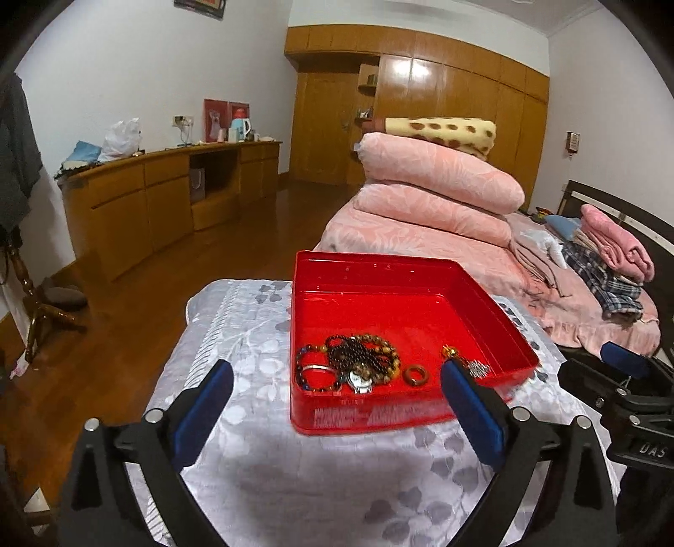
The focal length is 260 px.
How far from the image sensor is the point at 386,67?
2265mm

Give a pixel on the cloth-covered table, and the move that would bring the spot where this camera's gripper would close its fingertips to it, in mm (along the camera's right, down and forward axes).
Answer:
[236, 329], offset (-120, 16, 161)

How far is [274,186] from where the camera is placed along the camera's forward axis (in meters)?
2.607

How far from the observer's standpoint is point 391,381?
10.02 inches

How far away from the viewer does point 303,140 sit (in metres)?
3.433

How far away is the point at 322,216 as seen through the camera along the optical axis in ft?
7.472

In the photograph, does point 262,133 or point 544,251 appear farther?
point 262,133

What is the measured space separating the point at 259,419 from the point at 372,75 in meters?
3.698

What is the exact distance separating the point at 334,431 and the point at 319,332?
139 mm

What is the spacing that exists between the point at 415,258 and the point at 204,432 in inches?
13.86

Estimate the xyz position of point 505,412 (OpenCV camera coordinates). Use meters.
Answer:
(0.057, 0.043, 0.067)

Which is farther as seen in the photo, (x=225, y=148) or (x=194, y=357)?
(x=225, y=148)

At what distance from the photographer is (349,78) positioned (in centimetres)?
277.3

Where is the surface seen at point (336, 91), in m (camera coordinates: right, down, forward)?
(-0.006, -2.785, 2.920)

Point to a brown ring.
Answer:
(416, 374)

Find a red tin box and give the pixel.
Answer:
[497, 310]

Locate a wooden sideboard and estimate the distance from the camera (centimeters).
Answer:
[169,189], 124.3 centimeters

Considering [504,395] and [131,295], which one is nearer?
[504,395]

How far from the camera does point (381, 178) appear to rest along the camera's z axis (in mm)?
882

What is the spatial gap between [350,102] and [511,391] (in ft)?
12.632

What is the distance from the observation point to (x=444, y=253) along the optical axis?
2.462 ft
